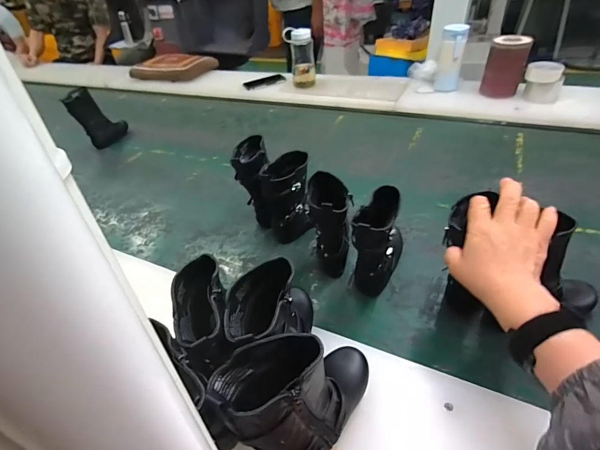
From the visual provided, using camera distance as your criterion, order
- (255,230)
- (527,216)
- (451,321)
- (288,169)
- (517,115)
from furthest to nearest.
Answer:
(517,115) → (255,230) → (288,169) → (451,321) → (527,216)

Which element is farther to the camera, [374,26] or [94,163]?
[374,26]

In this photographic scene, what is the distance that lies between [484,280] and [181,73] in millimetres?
1581

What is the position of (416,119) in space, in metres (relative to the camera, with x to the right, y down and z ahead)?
(0.365, -0.333, 1.126)

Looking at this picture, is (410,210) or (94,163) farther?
(94,163)

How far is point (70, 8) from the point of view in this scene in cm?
215.9

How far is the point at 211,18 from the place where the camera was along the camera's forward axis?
6.635 feet

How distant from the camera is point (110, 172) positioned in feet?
3.368

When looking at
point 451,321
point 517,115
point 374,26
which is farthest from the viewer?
point 374,26

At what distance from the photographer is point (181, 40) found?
2094mm

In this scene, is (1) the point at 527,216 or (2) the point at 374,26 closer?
(1) the point at 527,216

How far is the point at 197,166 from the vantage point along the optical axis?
3.304 feet

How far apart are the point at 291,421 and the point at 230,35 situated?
7.461 ft

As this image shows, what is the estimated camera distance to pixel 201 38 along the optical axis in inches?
83.41

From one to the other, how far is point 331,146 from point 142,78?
3.679 ft

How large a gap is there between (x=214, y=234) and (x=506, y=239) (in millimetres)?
554

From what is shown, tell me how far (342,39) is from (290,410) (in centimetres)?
166.7

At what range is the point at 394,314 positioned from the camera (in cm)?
58.3

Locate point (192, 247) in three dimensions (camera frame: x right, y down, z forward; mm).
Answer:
(-232, 48, 734)

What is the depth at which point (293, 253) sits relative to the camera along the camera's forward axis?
0.697 m

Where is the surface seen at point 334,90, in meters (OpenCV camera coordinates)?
(0.125, -0.500, 1.308)

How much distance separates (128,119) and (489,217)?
1.319 meters

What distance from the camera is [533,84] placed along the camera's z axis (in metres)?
1.052
